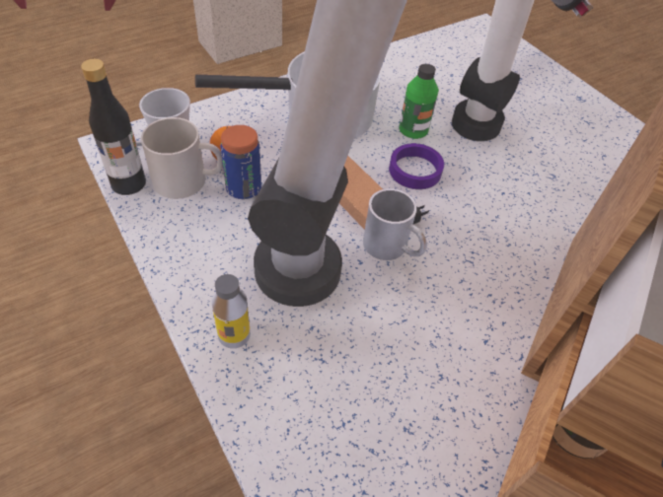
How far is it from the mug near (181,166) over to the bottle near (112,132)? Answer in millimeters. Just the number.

112

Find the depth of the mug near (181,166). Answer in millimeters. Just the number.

882

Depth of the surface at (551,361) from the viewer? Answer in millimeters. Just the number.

737

